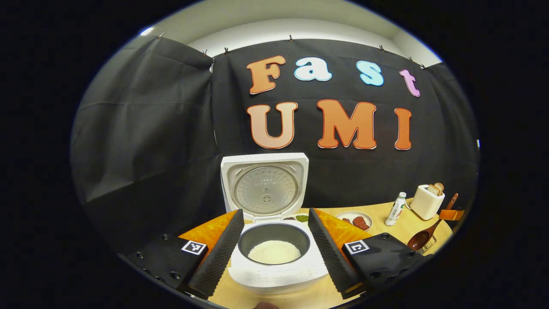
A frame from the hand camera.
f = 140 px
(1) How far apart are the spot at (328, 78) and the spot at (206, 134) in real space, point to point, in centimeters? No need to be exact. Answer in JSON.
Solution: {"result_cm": 90}
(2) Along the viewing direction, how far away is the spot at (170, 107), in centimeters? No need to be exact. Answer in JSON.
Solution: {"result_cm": 53}
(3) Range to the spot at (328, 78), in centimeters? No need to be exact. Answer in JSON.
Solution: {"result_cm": 64}
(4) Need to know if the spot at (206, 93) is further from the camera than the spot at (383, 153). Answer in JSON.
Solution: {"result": true}
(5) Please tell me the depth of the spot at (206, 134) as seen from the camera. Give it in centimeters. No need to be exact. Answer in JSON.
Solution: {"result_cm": 87}
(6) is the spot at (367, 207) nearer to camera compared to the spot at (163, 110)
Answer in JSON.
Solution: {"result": false}
